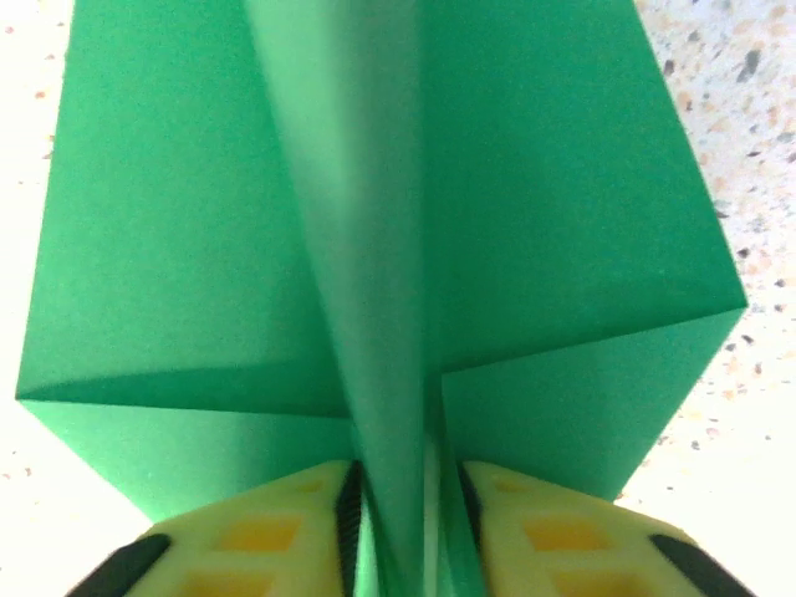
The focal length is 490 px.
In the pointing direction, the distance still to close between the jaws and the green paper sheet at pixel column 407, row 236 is 1.2 centimeters.
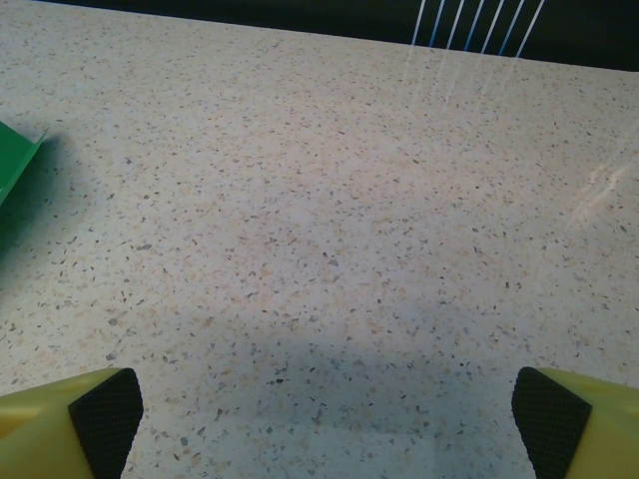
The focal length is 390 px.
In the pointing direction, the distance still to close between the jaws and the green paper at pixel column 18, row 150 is 15.9 centimeters.
